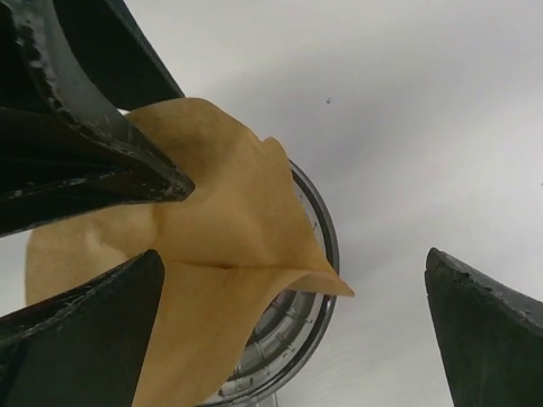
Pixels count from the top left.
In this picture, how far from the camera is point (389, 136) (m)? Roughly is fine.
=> Approx. 0.38 m
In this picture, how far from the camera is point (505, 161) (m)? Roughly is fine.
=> Approx. 0.36 m
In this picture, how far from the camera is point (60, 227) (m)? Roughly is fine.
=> Approx. 0.17 m
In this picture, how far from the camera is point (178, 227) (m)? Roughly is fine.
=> Approx. 0.17 m
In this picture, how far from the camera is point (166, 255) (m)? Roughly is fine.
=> Approx. 0.18 m
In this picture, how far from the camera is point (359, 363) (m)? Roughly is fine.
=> Approx. 0.34 m
